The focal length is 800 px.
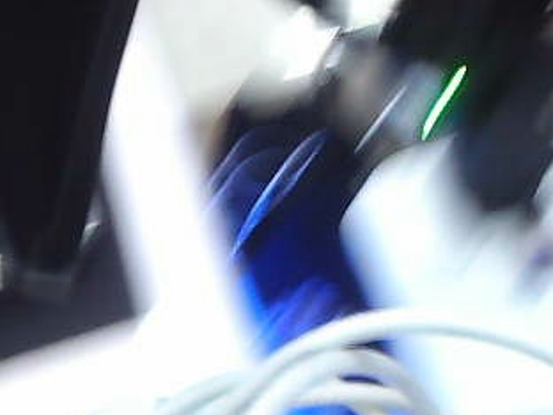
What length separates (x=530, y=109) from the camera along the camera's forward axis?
0.39m

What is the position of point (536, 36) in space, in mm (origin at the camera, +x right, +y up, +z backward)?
(117, 76, -371)

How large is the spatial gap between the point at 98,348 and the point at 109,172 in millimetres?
138

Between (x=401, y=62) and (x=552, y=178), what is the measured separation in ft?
0.36

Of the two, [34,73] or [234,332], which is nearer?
[34,73]

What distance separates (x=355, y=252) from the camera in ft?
1.54

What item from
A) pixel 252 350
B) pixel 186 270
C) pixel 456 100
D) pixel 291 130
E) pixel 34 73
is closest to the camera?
pixel 34 73

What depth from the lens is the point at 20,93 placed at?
0.388 feet

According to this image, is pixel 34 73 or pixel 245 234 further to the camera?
pixel 245 234

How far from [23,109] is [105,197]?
1.382 feet

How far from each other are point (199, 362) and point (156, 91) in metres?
0.23

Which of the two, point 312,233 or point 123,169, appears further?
point 123,169

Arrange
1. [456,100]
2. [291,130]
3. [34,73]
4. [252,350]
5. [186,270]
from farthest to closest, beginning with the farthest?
[291,130] → [186,270] → [252,350] → [456,100] → [34,73]

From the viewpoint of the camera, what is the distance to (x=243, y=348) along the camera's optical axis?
440 mm

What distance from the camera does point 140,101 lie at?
58.6 cm

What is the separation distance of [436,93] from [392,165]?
105 millimetres

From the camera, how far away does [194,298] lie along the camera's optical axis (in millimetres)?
468

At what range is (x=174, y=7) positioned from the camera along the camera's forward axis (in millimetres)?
649

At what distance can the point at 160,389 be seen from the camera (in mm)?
433

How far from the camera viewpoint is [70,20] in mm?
133

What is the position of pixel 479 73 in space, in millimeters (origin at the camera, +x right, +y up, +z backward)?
(95, 62, -383)

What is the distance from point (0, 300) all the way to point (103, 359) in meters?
0.09

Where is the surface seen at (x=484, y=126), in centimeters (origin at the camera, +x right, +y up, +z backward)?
(10.2, 3.9, -40.0)
